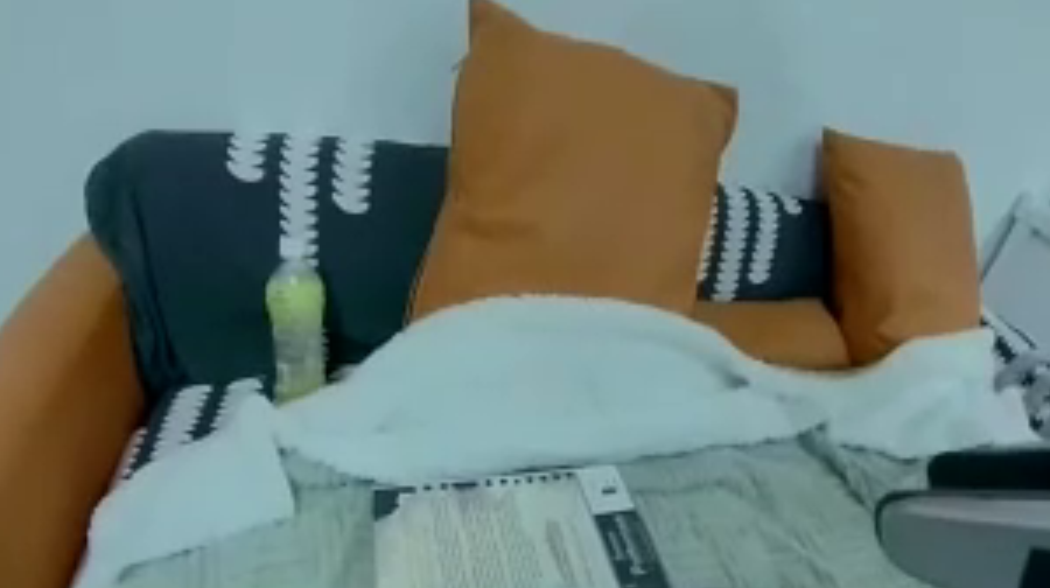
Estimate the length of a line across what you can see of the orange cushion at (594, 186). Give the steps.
Actual size: about 32.0 cm
Edge pixels: (450, 158), (708, 209)
Size in the image = sqrt((708 - 450)^2 + (209 - 158)^2) = 263 px
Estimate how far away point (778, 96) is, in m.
0.800
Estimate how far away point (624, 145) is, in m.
0.575
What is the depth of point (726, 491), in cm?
60.4
